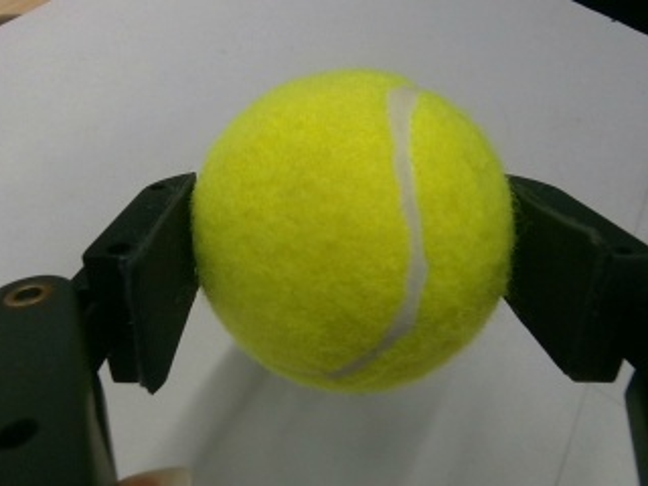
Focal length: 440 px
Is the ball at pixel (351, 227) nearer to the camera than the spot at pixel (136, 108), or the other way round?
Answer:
The ball at pixel (351, 227) is in front.
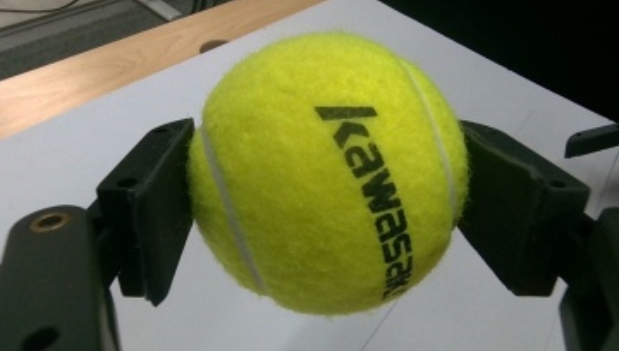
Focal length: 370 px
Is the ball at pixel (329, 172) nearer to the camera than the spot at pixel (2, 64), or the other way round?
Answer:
The ball at pixel (329, 172) is in front.
